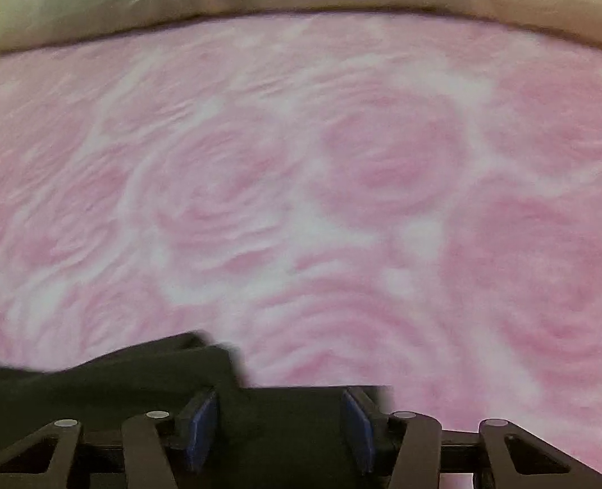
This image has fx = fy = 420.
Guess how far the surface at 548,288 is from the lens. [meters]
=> 0.189
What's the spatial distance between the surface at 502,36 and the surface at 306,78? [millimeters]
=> 184
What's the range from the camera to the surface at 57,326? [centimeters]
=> 24.1
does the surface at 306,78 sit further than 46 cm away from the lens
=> no
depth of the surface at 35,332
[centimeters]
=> 24.3
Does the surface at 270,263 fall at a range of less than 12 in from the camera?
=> yes
